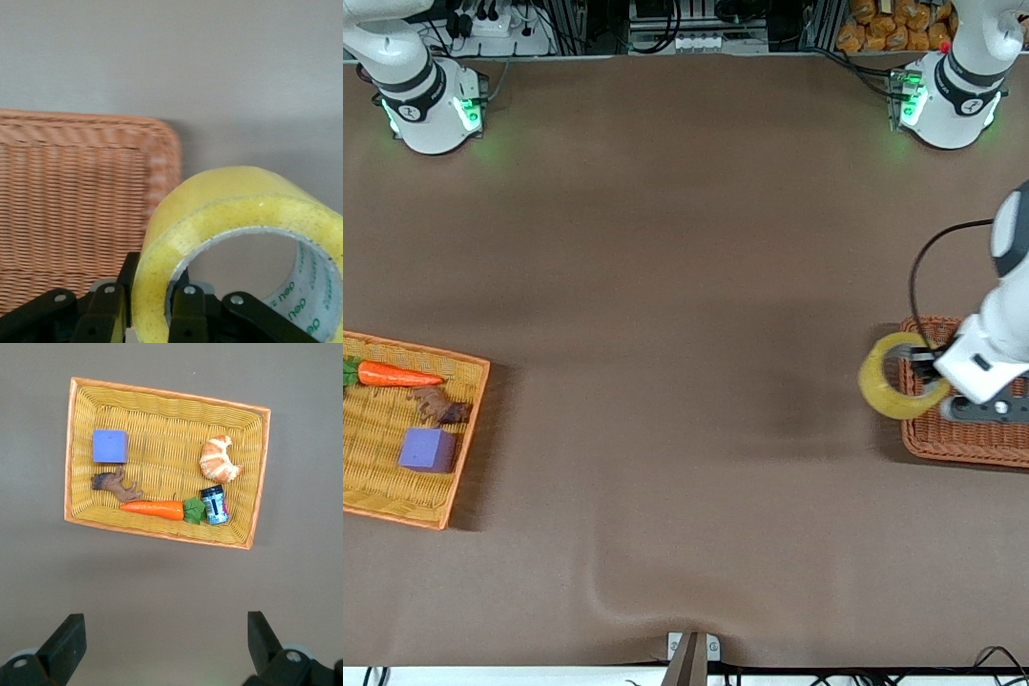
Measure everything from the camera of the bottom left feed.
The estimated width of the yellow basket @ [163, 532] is 39.4 cm.
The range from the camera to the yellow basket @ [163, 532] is 57.4 cm.
